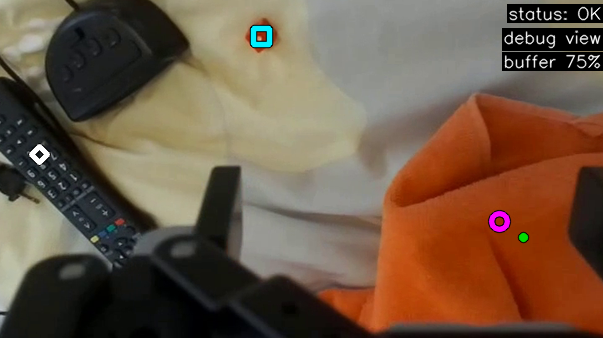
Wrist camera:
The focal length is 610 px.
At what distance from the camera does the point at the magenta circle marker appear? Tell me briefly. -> It's roughly 390 millimeters from the lens.
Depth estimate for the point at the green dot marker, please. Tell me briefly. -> Around 396 millimeters.
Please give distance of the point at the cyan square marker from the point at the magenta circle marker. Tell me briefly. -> I get 194 millimeters.
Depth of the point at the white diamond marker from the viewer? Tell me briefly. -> Somewhere near 440 millimeters.
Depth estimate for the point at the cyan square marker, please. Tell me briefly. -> About 405 millimeters from the camera.
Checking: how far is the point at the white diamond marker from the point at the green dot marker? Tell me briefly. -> Around 338 millimeters, point to point.
